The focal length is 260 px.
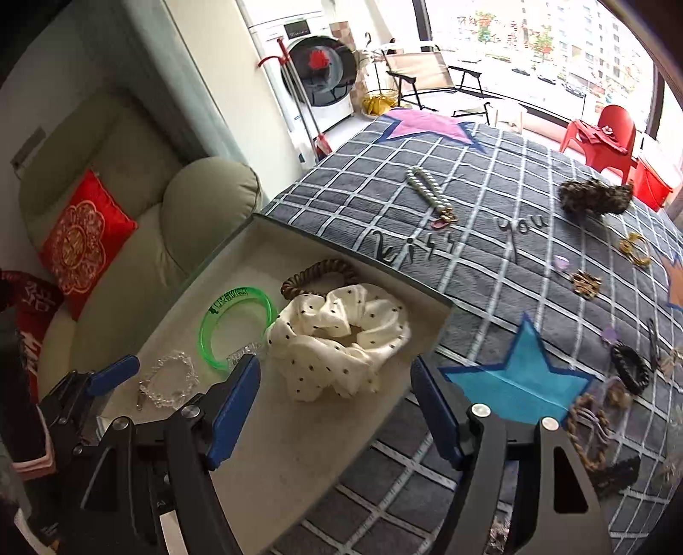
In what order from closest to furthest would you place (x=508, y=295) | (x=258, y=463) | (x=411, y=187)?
1. (x=258, y=463)
2. (x=508, y=295)
3. (x=411, y=187)

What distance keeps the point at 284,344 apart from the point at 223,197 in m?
0.42

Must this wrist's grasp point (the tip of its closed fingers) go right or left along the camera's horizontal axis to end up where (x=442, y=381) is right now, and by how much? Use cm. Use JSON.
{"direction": "right", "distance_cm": 3.9}

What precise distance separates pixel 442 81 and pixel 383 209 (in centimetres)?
151.9

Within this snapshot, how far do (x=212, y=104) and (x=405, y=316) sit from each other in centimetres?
88.0

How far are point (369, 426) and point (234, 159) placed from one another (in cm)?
91.2

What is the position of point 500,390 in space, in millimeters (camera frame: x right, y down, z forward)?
(114, 68, 144)

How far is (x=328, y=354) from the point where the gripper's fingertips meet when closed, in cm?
0.6

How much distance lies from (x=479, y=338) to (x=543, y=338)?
2.23 inches

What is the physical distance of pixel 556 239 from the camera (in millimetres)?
188

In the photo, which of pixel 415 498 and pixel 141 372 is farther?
pixel 141 372

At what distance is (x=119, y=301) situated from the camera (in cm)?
46.1

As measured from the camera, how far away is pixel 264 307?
218 millimetres

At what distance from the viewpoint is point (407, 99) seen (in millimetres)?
1087

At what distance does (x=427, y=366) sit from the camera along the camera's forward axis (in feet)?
0.32

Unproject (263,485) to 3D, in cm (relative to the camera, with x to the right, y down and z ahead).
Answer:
(-5.0, 13.8, 14.4)

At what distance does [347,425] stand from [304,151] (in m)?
1.31

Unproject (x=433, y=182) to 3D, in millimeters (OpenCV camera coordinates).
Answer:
(109, -121, 257)

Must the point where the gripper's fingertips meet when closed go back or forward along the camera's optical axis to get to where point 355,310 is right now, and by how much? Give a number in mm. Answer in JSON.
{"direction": "forward", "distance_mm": 41}

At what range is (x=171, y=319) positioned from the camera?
22.2cm

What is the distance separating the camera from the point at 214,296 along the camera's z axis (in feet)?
0.80

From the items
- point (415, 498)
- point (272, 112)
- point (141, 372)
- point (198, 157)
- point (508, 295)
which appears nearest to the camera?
point (415, 498)

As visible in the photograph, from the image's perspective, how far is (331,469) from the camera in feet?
0.47

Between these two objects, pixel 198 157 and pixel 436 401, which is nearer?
pixel 436 401

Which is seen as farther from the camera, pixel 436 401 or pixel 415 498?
pixel 415 498

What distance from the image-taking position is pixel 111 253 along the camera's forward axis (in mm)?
588

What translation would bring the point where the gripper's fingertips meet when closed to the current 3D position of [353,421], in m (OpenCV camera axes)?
(0.011, 0.049, 0.029)
